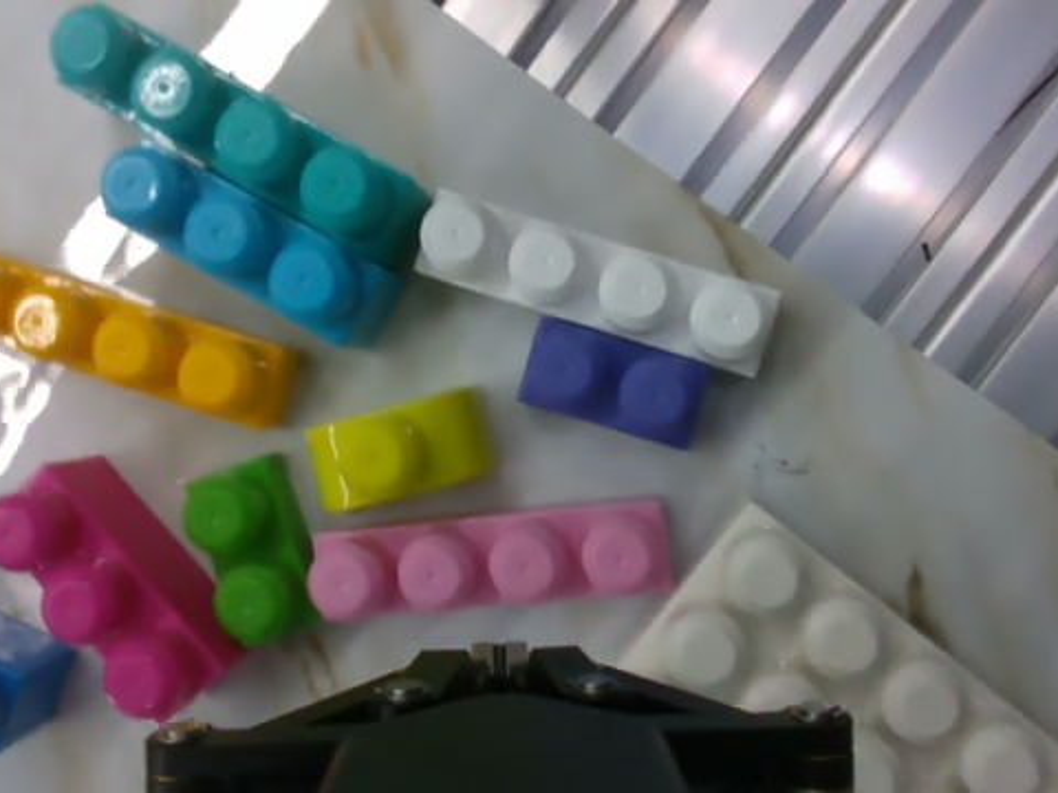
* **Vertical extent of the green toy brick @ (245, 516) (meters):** 0.040
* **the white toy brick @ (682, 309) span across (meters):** 0.029
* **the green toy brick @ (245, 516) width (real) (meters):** 0.034
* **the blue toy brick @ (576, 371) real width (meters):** 0.030
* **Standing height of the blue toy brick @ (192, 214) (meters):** 0.057
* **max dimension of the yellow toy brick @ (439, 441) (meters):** 0.061
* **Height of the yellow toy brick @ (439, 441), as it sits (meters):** 0.056
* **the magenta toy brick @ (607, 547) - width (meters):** 0.030
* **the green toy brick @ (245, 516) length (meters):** 0.060
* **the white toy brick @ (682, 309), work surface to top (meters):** 0.039
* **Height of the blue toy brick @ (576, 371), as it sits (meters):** 0.040
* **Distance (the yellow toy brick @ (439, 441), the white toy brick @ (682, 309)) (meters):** 0.093
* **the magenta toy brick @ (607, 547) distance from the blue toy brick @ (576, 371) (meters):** 0.059
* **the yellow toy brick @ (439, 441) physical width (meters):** 0.029
